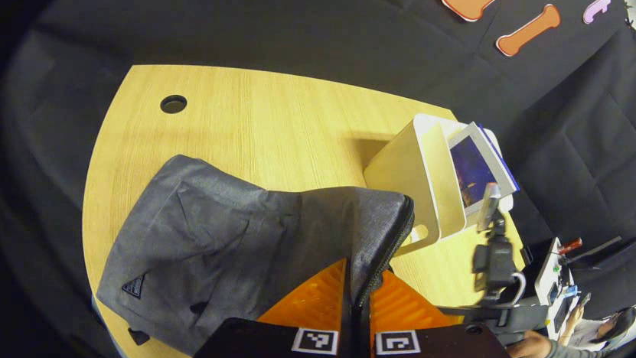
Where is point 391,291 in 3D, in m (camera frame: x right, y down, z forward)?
(0.033, 0.063, 0.104)

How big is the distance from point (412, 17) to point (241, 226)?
606 millimetres

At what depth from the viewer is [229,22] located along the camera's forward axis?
1.258ft

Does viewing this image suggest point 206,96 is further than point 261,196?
Yes

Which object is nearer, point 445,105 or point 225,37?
point 225,37

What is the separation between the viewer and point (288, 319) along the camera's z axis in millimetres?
84

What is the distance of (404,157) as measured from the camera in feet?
1.388

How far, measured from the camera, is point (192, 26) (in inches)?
14.38

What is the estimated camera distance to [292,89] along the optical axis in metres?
0.590

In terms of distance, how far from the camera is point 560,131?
728mm

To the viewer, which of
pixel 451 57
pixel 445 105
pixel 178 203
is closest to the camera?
pixel 178 203

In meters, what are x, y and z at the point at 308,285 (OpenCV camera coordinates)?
(-0.006, 0.060, 0.110)

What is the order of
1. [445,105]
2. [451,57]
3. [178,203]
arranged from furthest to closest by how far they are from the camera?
[445,105], [451,57], [178,203]

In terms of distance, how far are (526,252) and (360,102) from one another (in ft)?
2.912

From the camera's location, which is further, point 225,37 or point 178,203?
point 225,37

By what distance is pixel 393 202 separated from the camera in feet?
0.464

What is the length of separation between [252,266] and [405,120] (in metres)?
0.645

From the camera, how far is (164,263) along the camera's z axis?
0.909 feet

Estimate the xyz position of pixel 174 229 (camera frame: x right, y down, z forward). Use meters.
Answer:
(-0.212, 0.085, 0.309)

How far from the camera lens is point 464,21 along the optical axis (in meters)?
0.412

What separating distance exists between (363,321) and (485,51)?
84.4 cm

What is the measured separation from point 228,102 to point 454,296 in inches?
28.59

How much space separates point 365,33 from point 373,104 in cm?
26.6
